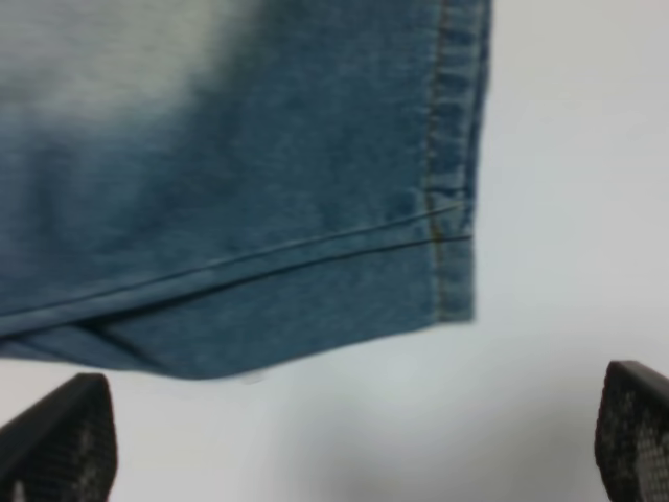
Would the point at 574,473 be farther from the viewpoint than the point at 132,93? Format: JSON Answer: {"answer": true}
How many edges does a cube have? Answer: A cube has 12 edges.
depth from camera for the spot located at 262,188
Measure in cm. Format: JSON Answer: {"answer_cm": 24.7}
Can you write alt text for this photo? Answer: A faded blue denim garment with stitched seams lies on a white surface, with dark gripper tips at the lower corners.
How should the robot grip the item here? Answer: Pinch a fabric edge gently.
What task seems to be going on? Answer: The gripper seems to be handling or folding a piece of clothing on a white surface.
